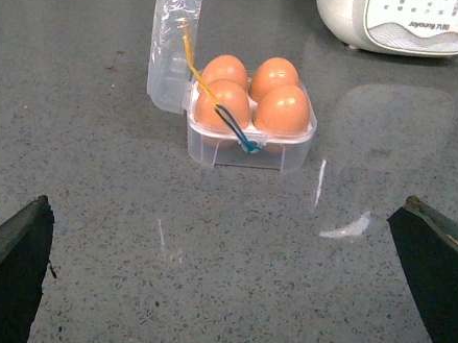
How far away is the box located at (250, 141) from the hand's fingertips? No need to be exact. Tell me briefly.
Answer:
The gap between the jaw tips and the box located at (250, 141) is about 8 in.
